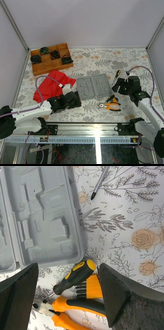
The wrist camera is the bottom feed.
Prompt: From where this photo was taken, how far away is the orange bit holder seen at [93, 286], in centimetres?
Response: 23.3

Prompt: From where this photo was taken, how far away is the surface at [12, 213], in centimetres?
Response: 25.7

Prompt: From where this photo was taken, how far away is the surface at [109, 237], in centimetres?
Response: 22.6

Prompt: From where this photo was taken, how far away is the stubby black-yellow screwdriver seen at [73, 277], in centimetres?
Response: 22.4

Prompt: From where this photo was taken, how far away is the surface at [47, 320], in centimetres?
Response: 27.6

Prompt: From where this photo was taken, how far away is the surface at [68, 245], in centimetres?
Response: 24.5

